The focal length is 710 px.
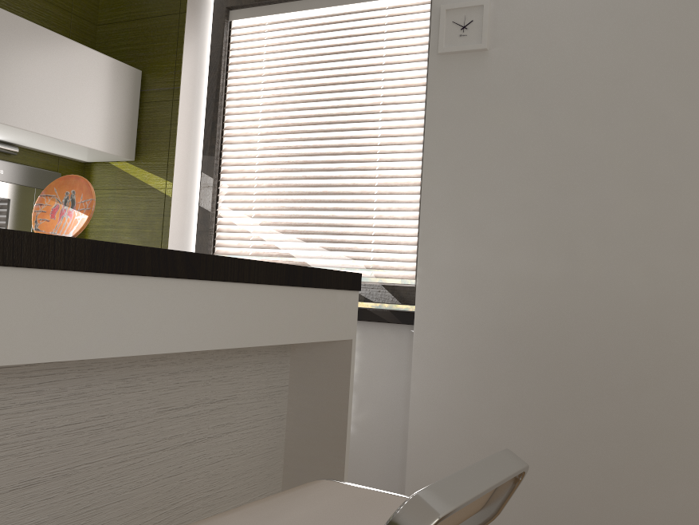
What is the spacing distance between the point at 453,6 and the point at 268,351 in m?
1.43

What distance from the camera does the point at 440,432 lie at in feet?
8.21

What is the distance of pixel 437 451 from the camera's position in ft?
8.20

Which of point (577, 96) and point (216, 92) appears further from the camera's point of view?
point (216, 92)

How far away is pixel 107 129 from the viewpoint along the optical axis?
10.3ft

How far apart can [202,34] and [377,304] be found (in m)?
9.83

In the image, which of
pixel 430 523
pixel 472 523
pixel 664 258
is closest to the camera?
pixel 430 523

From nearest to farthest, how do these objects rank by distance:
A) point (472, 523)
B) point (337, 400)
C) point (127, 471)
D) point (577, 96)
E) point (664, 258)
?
point (472, 523), point (127, 471), point (337, 400), point (664, 258), point (577, 96)

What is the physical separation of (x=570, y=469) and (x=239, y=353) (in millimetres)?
1165

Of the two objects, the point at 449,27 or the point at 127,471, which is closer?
the point at 127,471

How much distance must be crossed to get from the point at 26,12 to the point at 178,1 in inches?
26.4

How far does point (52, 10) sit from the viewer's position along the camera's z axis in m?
3.25

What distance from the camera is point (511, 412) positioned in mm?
2400

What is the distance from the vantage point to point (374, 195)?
510 inches

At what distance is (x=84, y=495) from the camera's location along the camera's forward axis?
1.43 m

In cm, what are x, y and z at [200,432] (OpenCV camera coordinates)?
(-37, 42, 177)

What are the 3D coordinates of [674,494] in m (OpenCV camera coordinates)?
(0.99, 0.70, 2.17)

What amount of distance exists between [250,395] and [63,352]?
0.91m

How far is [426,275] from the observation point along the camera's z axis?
2.56 metres

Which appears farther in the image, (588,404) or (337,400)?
(588,404)

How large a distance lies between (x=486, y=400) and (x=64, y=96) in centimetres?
208

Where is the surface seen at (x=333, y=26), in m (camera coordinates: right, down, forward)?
(-0.29, -4.24, 12.65)

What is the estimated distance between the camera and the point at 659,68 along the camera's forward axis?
7.44 feet
